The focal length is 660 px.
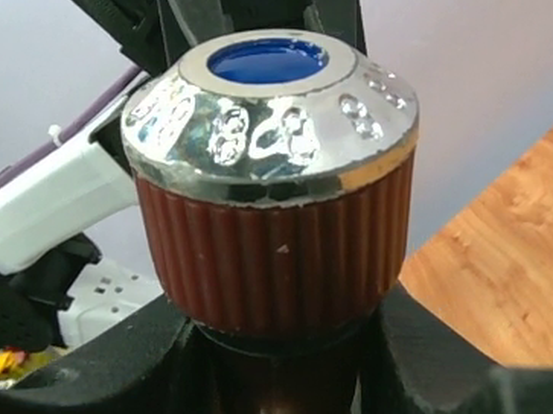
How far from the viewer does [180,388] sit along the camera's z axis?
8.2 cm

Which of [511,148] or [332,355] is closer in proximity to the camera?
[332,355]

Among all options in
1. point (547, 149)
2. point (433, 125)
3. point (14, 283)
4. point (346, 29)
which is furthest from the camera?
point (433, 125)

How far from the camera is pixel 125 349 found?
0.290 ft

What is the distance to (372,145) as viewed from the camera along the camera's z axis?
72 mm

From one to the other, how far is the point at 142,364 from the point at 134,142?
1.06 inches

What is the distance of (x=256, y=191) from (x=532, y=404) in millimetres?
41

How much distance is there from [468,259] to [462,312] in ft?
0.251

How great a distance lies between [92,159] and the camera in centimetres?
43.0

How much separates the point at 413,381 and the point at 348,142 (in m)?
0.027

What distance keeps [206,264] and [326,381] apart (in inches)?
1.15

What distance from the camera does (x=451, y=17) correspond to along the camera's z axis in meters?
0.735

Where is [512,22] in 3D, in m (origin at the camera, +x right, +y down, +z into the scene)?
(0.279, -0.218, 0.742)

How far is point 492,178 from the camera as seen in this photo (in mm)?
809

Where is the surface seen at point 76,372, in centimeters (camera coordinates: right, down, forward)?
(-2.3, 1.9, 7.9)

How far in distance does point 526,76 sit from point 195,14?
0.647m

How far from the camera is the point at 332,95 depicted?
0.076 m

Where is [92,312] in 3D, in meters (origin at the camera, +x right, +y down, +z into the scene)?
(-0.141, 0.081, 0.523)

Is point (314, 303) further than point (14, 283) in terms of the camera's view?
No

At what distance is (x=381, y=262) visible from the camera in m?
0.081

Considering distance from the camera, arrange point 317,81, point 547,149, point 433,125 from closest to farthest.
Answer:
point 317,81 → point 547,149 → point 433,125

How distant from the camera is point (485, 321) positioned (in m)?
0.616

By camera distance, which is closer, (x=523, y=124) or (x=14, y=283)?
(x=14, y=283)
